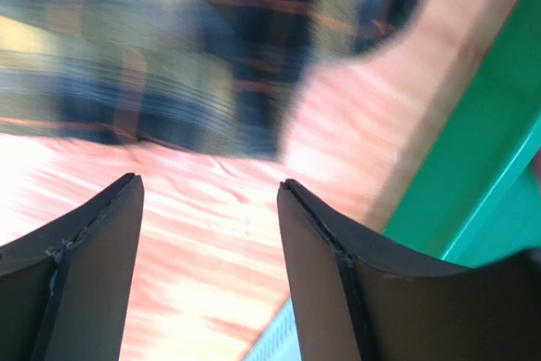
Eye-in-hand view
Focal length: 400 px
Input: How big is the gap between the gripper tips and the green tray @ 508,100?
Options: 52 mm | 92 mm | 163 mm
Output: 163 mm
